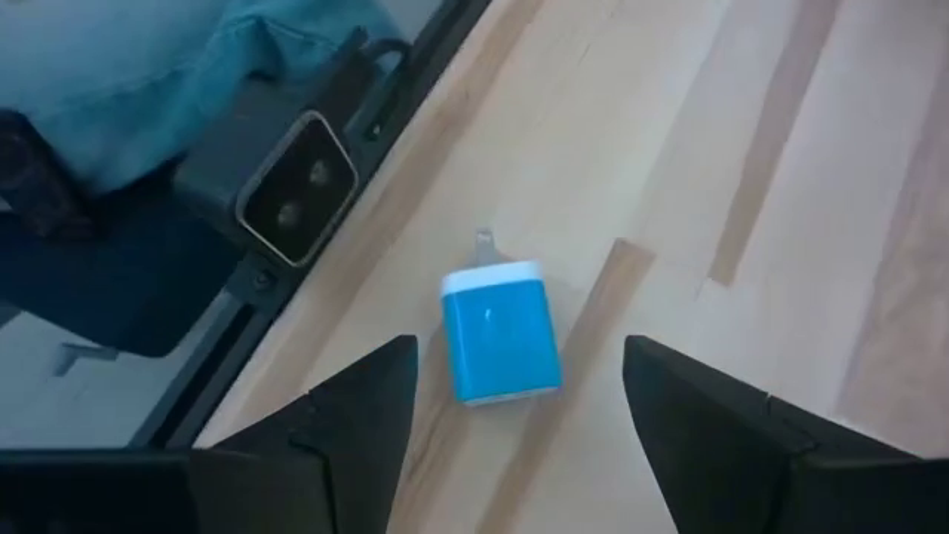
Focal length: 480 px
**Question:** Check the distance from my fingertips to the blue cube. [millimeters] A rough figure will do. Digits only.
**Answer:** 34

